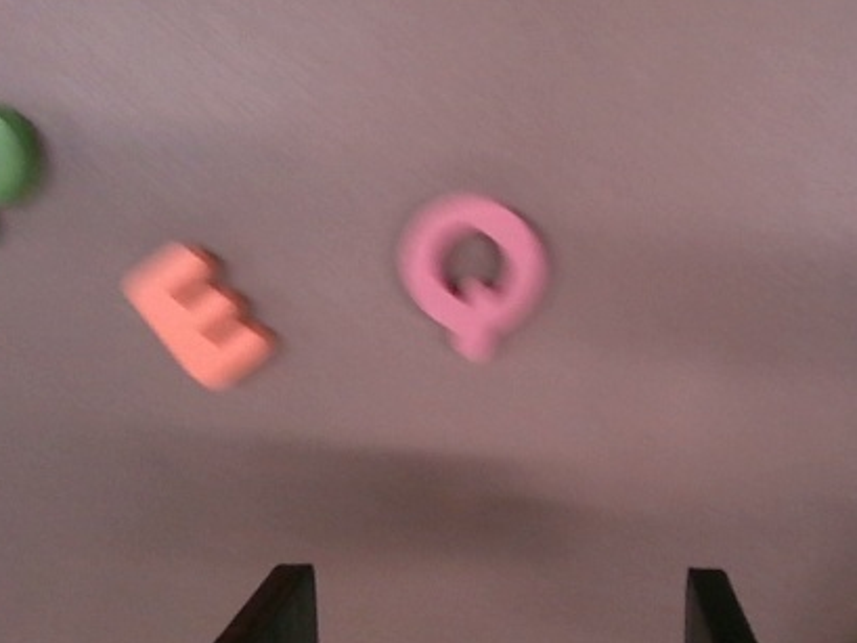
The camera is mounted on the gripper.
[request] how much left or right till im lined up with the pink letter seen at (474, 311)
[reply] left 0.8 centimetres
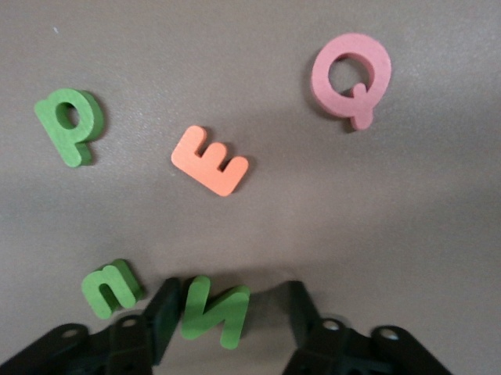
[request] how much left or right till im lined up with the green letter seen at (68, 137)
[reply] left 7.2 centimetres
